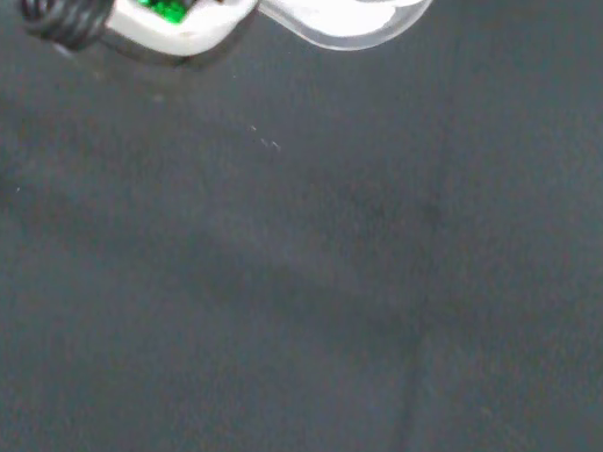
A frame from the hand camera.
Question: Where along the depth axis is the spot at (575, 85), counting from the camera?
Answer: 19.9 inches.

Question: The spot at (388, 122) and the spot at (416, 393): which one is nearer to the camera?
Answer: The spot at (416, 393).

Question: What's the camera depth reading for the spot at (105, 194)?
Answer: 12.2 inches.

Question: What's the depth of the spot at (517, 372) in this frame?
Answer: 14.5 inches.

Question: At what distance from the camera does the spot at (401, 314) appear?
Answer: 13.9 inches.

Question: Depth of the spot at (511, 433) from the viewer?
Answer: 13.8 inches.

Question: Using depth, how far is the spot at (517, 372) from the spot at (401, 314)?
Answer: 2.9 inches.

